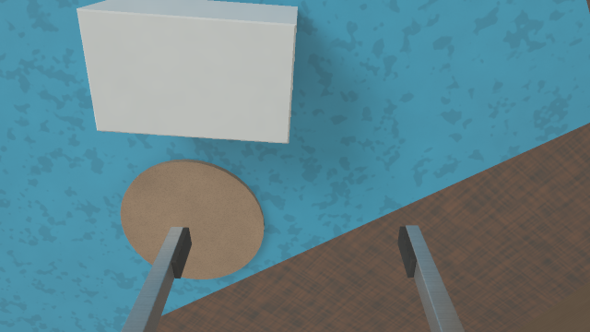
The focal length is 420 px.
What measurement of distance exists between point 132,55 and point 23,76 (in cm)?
11.6

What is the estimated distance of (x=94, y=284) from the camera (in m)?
0.34

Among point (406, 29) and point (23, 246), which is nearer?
point (406, 29)

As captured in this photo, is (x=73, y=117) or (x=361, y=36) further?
(x=73, y=117)

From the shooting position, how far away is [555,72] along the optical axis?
0.25 meters

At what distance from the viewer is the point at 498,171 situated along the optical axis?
28.5 centimetres

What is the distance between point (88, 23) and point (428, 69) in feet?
0.60

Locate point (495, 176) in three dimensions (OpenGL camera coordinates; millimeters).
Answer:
(137, -7, -287)

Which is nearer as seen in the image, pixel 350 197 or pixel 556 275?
pixel 350 197

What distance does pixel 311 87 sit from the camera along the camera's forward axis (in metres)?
0.26

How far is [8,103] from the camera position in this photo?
0.878 feet

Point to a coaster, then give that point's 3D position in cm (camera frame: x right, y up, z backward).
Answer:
[199,207], at (-6.8, -3.0, -29.7)

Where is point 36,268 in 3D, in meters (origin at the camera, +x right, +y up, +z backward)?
(-0.205, -0.081, -0.332)

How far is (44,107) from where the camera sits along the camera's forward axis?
268mm

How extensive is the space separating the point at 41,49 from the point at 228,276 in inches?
7.99

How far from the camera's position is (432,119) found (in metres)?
0.27

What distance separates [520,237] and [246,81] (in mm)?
240

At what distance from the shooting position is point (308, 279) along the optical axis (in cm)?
33.3

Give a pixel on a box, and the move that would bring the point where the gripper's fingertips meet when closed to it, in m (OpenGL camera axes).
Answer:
[191,67], offset (-0.047, 0.073, -0.025)
